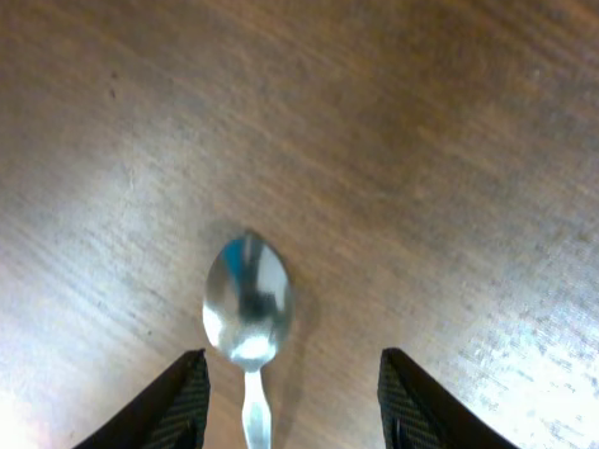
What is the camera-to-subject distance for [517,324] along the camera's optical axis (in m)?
0.108

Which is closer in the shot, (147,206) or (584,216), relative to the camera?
(584,216)

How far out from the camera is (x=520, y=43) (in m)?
0.077

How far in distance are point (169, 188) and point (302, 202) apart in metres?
0.044

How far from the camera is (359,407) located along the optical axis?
0.485ft

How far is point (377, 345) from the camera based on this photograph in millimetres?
129

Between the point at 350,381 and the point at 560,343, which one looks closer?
the point at 560,343

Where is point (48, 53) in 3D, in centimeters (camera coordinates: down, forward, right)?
(-4.9, 11.8, -7.2)

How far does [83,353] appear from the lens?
8.01 inches

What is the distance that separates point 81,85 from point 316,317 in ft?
0.327

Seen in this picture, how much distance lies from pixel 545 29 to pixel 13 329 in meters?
0.262

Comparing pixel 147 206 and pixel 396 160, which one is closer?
pixel 396 160

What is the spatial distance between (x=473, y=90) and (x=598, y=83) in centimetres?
2.1

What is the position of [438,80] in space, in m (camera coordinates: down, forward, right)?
(-0.030, 0.086, 0.029)

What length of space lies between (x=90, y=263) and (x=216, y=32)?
10.9 centimetres

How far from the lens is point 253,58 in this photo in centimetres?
9.7

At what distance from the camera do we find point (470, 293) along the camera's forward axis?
0.108 metres

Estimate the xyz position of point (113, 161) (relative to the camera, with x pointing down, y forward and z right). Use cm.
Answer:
(-2.0, 13.0, -5.9)

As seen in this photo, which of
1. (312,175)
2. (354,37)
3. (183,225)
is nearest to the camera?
(354,37)

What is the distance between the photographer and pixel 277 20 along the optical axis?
9.1 cm

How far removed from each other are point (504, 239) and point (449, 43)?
0.152ft

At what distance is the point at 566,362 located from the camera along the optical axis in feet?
0.354

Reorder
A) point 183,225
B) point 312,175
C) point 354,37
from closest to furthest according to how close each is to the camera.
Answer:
point 354,37, point 312,175, point 183,225
